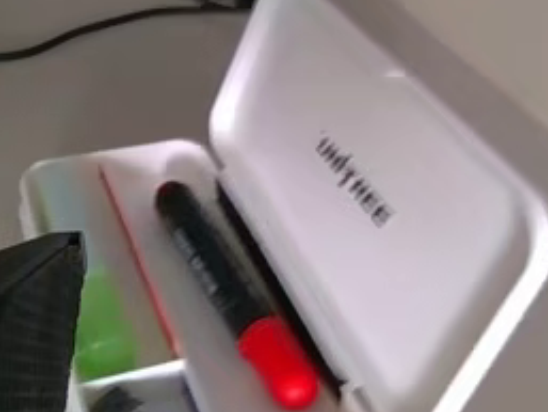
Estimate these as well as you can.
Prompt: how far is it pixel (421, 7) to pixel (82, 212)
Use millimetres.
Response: 342 millimeters

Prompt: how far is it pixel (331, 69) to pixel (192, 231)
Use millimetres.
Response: 88 millimeters

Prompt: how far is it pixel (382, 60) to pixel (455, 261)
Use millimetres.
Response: 79 millimeters

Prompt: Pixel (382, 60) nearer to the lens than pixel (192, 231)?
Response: yes

